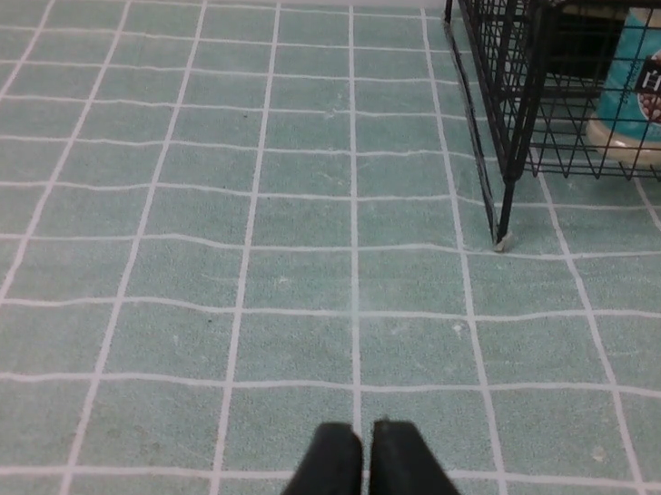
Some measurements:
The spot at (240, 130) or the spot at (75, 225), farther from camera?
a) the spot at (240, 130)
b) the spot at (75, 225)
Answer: a
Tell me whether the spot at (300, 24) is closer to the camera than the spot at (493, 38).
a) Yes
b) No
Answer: b
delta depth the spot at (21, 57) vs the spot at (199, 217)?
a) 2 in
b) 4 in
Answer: b
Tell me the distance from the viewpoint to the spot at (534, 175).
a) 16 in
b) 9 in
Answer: a
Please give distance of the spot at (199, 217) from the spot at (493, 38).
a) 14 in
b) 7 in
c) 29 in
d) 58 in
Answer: b
